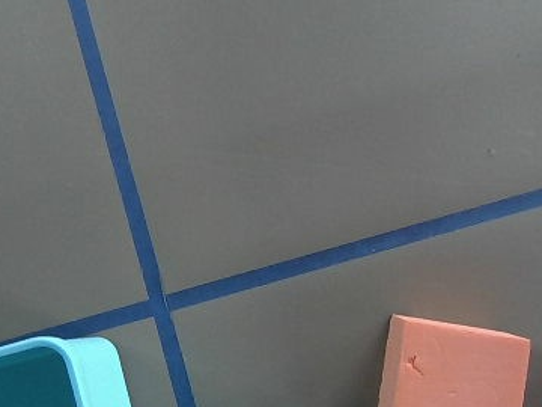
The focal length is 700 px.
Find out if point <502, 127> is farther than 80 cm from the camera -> no
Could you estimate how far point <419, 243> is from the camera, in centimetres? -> 39.6 cm
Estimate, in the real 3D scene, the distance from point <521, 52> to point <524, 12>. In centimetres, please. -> 2.3 cm
